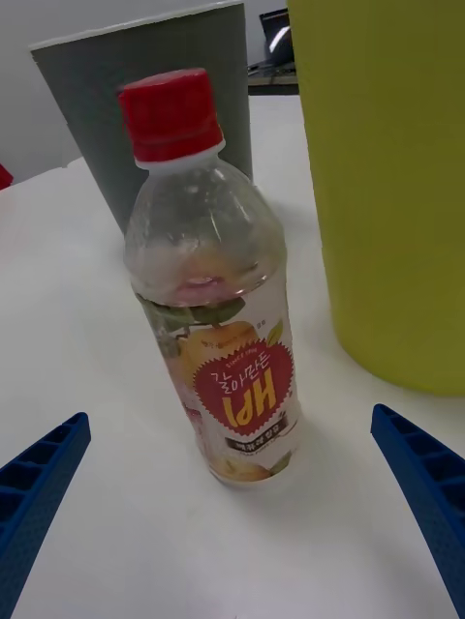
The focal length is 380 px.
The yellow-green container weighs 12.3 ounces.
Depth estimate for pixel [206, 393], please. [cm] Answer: 17.3 centimeters
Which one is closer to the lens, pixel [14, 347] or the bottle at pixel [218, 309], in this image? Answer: the bottle at pixel [218, 309]
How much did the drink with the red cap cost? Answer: Can't tell from the photo
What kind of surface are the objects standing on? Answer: A plain white surface
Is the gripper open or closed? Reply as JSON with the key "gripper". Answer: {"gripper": "open"}
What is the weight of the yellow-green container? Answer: 12.3 ounces
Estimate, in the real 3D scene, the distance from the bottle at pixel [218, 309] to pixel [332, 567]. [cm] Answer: 14.9 centimeters
